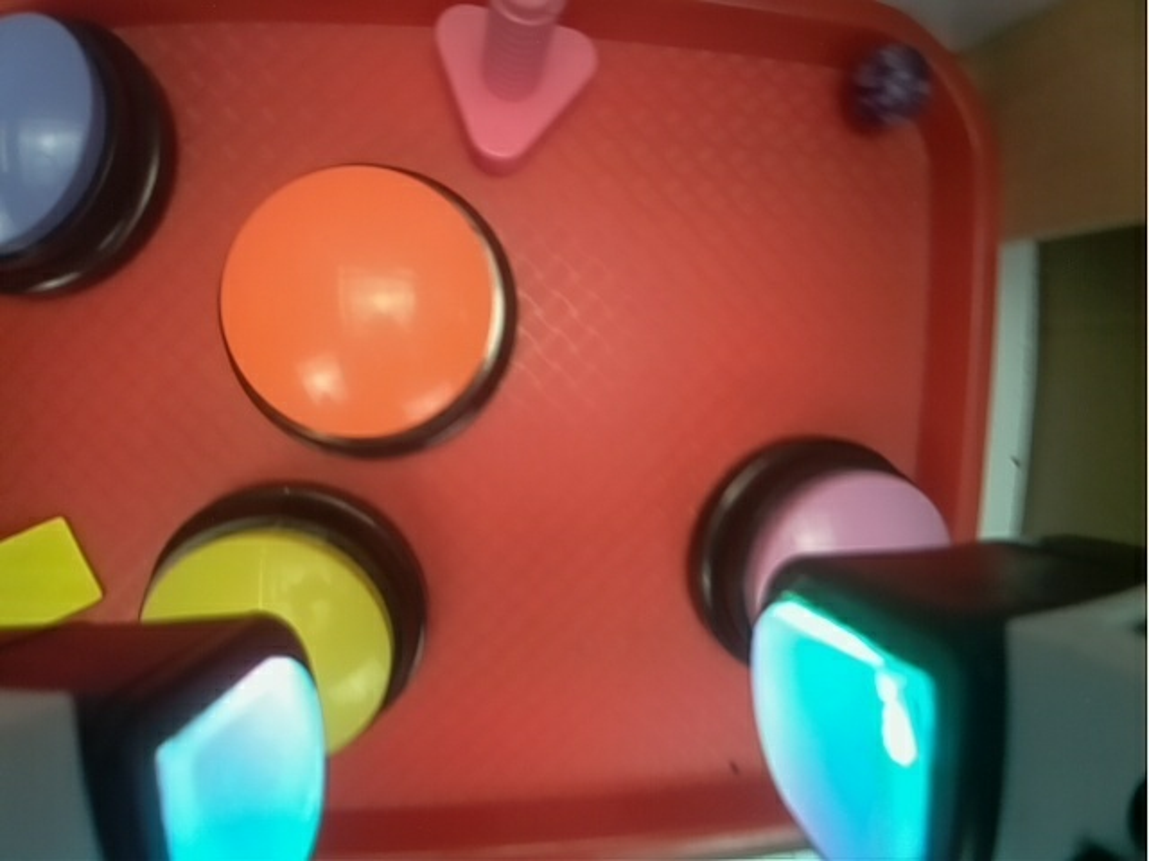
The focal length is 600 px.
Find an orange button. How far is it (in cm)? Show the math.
Pixel: (368, 295)
Opposite edges: (221, 308), (512, 308)
Size in pixels = 512 − 221 = 291 px
True size ≈ 7.9 cm
Depth = focal length × true size / size in pixels = 600 × 7.9 / 291 = 16.3 cm
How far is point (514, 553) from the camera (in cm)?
20.4
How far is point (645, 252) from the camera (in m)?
0.199
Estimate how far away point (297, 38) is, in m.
0.178
